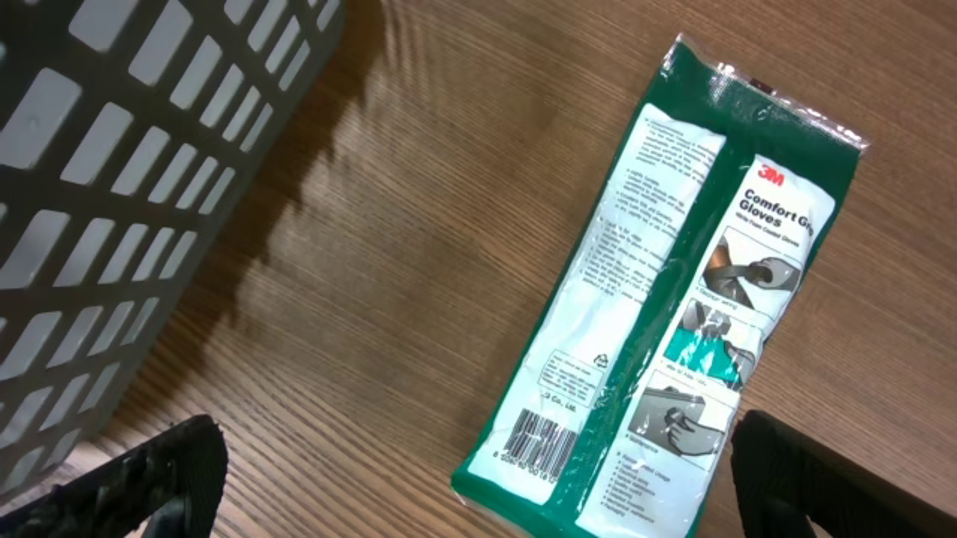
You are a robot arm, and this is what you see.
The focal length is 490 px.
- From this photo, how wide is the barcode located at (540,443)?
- 3.5 cm
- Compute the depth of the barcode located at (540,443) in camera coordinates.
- 26.8 cm
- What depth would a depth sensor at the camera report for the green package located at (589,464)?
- 27.0 cm
